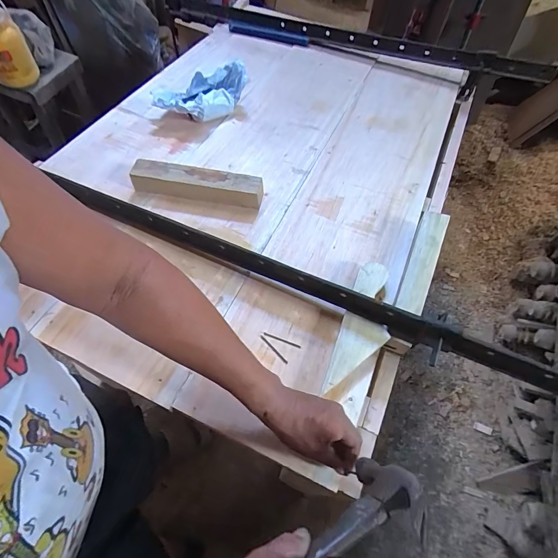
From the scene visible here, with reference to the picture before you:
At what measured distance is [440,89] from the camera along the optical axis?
942mm

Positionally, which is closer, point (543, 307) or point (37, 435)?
point (37, 435)

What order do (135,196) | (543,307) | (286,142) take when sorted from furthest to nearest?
(543,307), (286,142), (135,196)

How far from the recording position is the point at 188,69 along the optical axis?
3.127ft

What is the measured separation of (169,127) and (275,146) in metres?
0.270

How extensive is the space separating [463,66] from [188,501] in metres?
1.472

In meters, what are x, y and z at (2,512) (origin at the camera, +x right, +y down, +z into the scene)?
(-0.176, 0.148, 0.216)

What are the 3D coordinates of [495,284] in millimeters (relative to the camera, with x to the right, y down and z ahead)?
(921, 23, 1445)

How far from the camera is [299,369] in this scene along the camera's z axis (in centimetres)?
53.1

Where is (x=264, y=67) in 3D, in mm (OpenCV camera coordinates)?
(-44, -642, 1026)

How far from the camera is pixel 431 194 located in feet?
2.597

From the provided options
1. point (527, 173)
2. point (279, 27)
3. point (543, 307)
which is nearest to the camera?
point (279, 27)

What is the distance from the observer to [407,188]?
2.449ft

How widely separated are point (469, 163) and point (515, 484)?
139.7 centimetres

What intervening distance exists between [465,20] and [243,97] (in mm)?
1133

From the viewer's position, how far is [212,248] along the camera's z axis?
608 millimetres

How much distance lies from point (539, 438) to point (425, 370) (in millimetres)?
383

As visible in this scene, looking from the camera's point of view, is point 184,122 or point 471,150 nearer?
point 184,122

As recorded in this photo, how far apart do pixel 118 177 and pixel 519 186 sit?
1.702 metres

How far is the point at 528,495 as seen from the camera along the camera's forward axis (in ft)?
3.340

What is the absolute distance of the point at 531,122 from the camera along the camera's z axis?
165.8 centimetres

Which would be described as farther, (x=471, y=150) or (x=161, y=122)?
(x=471, y=150)

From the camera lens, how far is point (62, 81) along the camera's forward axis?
4.772ft
